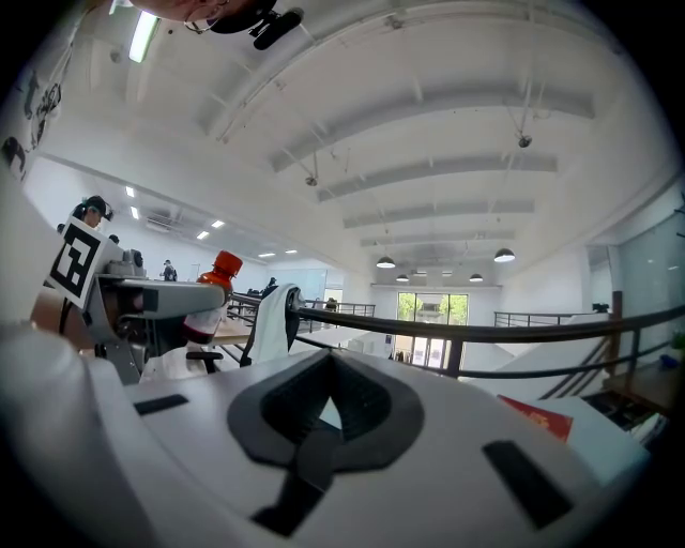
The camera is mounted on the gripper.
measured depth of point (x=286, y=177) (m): 3.228
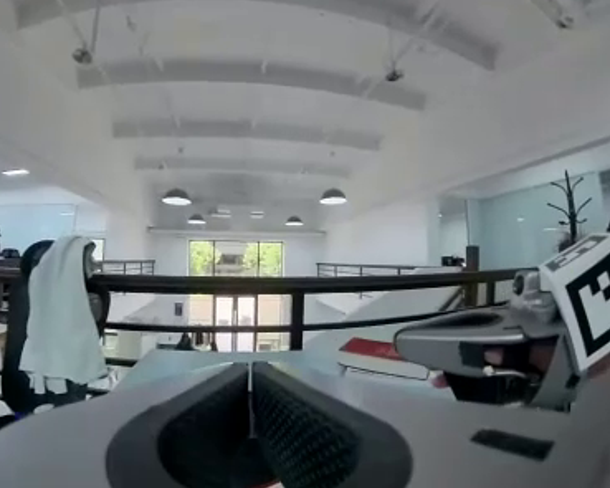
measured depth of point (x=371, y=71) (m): 3.396
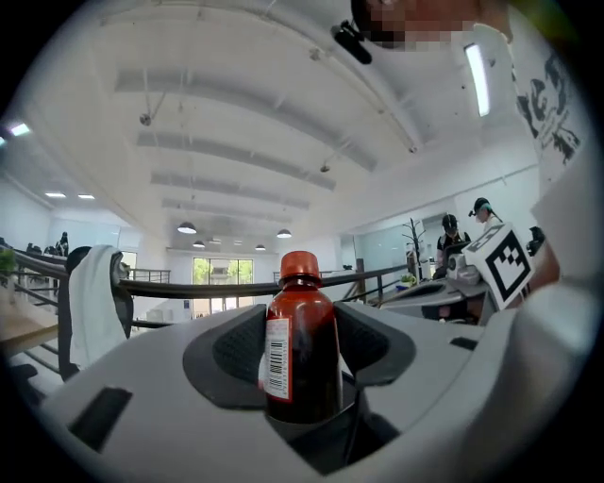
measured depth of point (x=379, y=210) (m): 3.651
